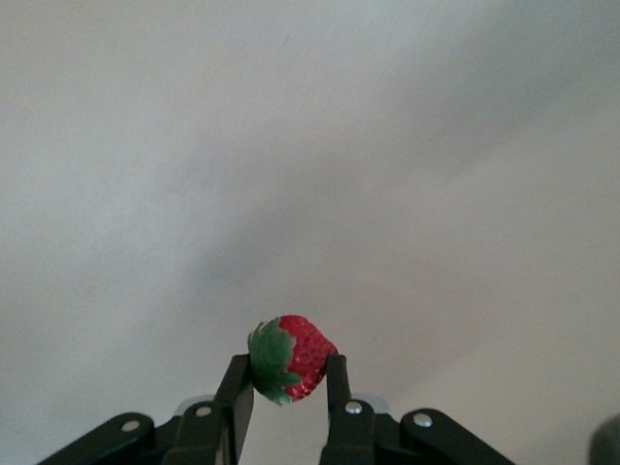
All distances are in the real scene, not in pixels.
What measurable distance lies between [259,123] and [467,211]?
16.2 centimetres

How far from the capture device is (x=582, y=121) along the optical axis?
0.856ft

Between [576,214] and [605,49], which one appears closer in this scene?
[605,49]

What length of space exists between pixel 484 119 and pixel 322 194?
12.2 centimetres

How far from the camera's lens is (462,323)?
32.8 centimetres

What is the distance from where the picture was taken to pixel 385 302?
1.061 feet

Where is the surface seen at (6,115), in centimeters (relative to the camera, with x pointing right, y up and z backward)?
(-21.2, 8.2, -27.8)

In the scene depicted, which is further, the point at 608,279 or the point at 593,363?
the point at 593,363

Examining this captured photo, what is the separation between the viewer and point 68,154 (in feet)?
0.942

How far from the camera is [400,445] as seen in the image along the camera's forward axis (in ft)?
0.348

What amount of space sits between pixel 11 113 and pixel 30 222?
0.083m

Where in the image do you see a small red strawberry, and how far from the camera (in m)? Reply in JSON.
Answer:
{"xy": [292, 356], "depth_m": 0.145}

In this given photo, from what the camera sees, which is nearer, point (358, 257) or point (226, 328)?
point (358, 257)

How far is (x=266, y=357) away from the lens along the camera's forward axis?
147mm

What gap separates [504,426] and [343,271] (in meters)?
0.223

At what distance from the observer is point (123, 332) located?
34.8cm

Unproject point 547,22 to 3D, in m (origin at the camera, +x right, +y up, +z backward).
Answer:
(0.146, 0.130, -0.240)

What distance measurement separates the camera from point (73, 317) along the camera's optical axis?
0.344m
